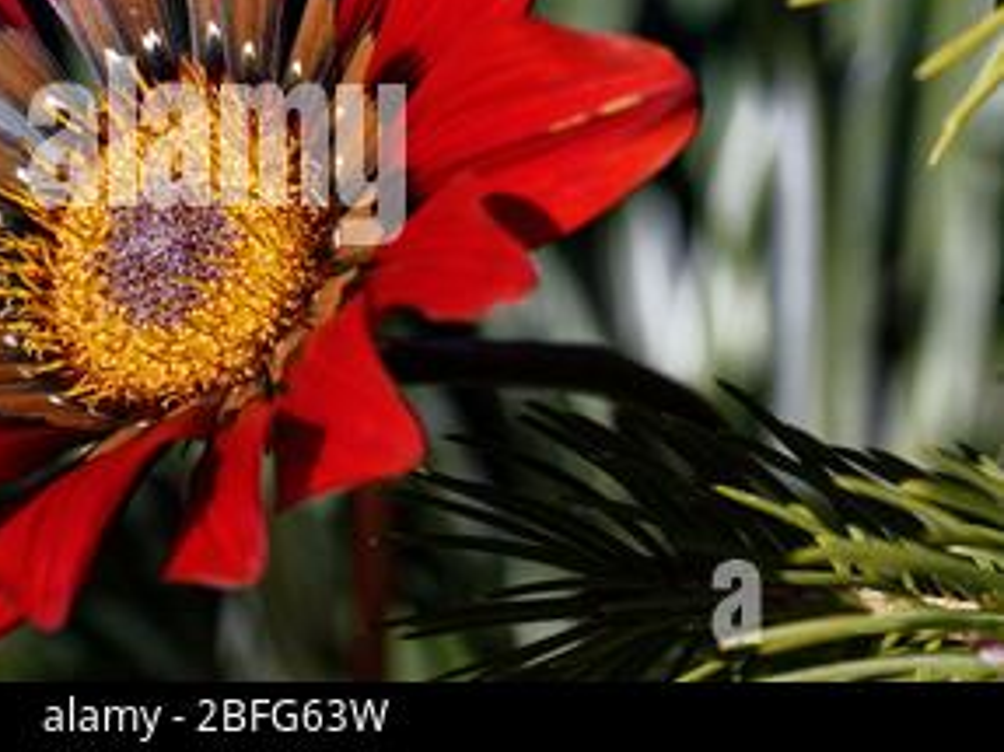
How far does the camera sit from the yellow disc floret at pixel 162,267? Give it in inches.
9 inches.

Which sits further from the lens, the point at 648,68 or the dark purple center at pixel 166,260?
The dark purple center at pixel 166,260.

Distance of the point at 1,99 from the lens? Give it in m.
0.24 meters.

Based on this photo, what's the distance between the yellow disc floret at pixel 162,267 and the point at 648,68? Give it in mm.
54 millimeters.

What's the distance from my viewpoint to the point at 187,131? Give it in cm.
24 centimeters.

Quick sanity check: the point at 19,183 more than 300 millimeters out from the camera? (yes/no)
No.

